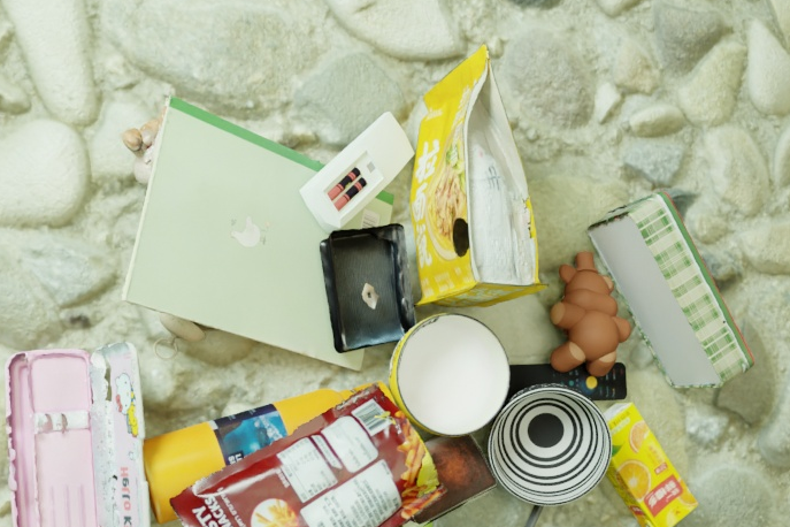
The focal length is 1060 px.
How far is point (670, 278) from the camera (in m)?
1.065
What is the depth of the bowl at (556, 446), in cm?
105.4
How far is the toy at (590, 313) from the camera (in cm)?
108.9
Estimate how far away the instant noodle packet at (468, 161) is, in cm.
99.2
